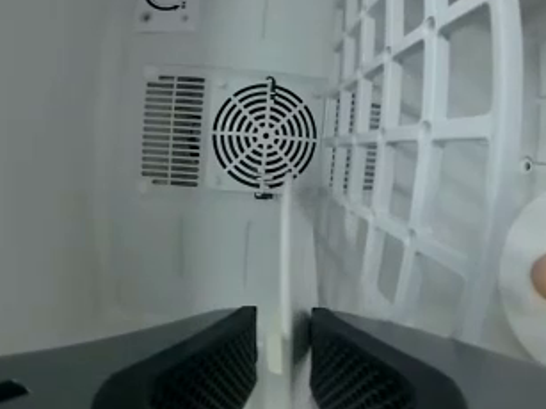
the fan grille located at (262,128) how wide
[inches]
3.0

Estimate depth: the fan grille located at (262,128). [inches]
7.5

